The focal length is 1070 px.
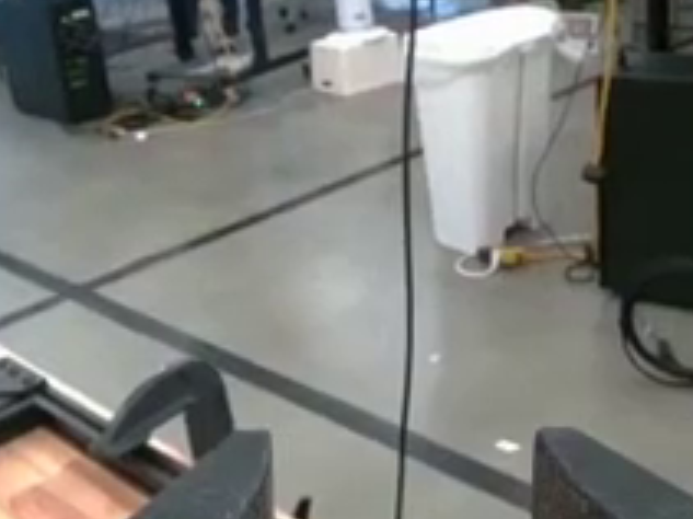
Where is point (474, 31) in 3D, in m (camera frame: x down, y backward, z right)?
(-0.630, -2.970, 0.351)

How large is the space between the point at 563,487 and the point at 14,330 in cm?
287.4

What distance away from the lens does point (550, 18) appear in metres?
3.071

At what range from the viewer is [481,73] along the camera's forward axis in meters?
2.779

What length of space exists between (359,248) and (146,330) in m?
0.719

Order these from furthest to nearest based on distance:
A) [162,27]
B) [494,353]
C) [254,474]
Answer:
[162,27]
[494,353]
[254,474]

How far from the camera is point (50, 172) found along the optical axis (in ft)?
13.473

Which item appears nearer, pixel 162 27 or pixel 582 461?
pixel 582 461

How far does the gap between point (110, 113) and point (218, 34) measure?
656 mm

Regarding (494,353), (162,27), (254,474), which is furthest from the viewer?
(162,27)

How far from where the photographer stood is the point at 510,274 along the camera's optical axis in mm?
2887

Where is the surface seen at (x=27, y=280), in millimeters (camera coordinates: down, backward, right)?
(64, -3133, -947)

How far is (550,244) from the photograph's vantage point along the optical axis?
9.824 ft

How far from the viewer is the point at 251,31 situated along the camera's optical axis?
4.991 meters

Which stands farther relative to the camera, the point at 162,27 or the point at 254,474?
the point at 162,27

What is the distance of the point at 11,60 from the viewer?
475.8 centimetres

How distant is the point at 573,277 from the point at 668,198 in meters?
0.483

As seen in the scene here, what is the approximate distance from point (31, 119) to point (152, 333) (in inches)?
98.43

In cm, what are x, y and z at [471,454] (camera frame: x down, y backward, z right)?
(38.7, -210.9, 24.5)

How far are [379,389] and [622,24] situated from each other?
1885 mm

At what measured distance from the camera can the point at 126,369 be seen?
8.393 feet

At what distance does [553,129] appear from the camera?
3.424 meters
